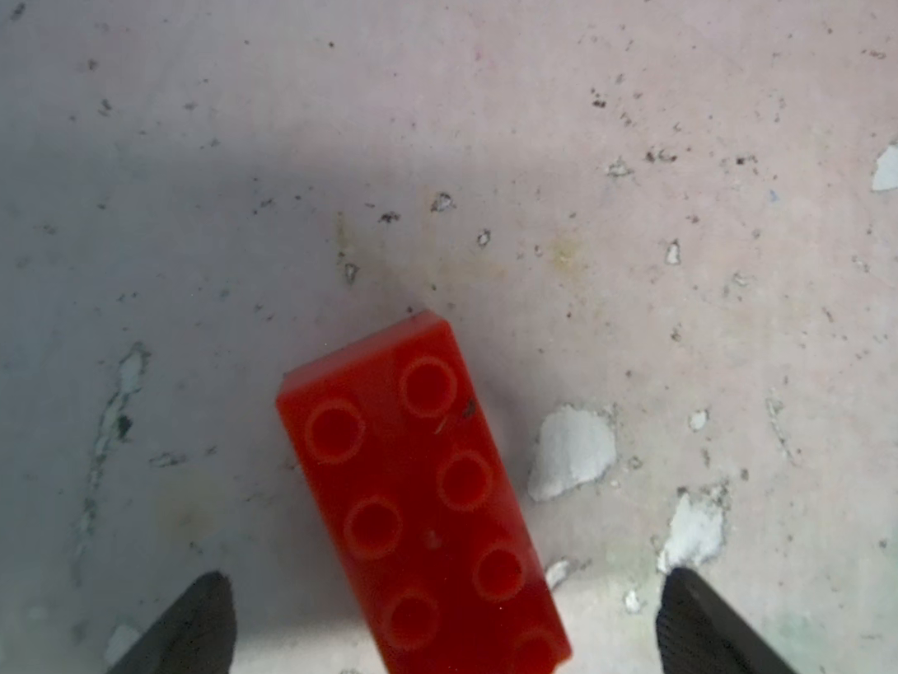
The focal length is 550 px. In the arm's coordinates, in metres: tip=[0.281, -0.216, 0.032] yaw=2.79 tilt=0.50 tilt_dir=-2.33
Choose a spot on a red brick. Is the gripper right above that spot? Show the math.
Red brick: pixel (425, 524)
Where the gripper would land: (445, 579)
Gap right in the image ≈ -0.003 m
Gap up in the image ≈ 0.009 m
Image right, in the arm's axes = (cos(yaw), sin(yaw)) = (cos(2.79), sin(2.79)) = (-0.939, 0.344)
Image up, in the arm's axes = (-sin(yaw), cos(yaw)) = (-0.344, -0.939)
Move = gap right × image right + gap up × image up = -0.003 × (-0.939, 0.344) + 0.009 × (-0.344, -0.939) = (0.000, -0.009) m
New position = tip + move = (0.281, -0.216) + (0.000, -0.009) = (0.281, -0.225) m
Distance to move = √(0.000² + (-0.009)²) = 0.009 m
Lined up (within 0.02 m)? 0.009 < 0.02, so yes
